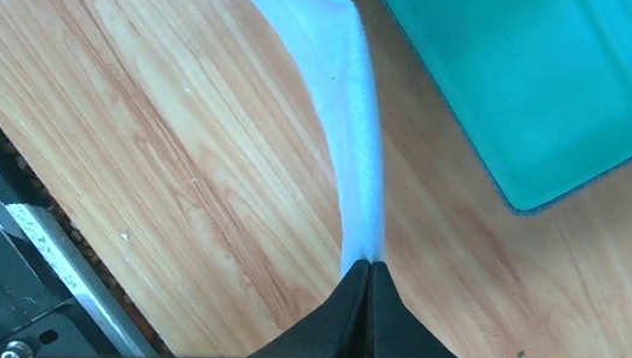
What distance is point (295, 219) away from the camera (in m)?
0.236

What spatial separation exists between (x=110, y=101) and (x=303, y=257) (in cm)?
10.7

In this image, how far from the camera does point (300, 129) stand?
0.740 feet

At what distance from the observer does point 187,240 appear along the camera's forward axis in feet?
0.820

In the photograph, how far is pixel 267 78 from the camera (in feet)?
0.732

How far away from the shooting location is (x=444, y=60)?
20.0cm

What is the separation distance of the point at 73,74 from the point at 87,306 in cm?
11.3

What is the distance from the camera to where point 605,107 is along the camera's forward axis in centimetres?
18.7

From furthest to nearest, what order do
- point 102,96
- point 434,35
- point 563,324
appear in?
point 102,96 > point 563,324 > point 434,35

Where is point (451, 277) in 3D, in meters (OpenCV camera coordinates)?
(0.061, 0.044, 0.226)

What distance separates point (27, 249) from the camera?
0.272 m

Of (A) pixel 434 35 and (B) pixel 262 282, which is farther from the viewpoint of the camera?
(B) pixel 262 282

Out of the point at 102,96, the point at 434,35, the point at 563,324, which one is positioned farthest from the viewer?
the point at 102,96

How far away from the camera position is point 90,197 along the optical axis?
0.255 m

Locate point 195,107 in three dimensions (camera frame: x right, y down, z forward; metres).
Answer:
(-0.050, -0.030, 0.233)

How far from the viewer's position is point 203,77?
0.229m

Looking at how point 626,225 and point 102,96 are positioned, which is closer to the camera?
point 626,225

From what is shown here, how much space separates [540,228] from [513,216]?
13mm

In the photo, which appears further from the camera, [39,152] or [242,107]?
[39,152]

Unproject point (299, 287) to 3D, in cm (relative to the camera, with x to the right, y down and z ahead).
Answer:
(-0.7, 5.0, 24.4)

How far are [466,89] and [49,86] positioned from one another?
17.9cm

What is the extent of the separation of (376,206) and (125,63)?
0.470 ft

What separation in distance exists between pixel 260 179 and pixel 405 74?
78 millimetres
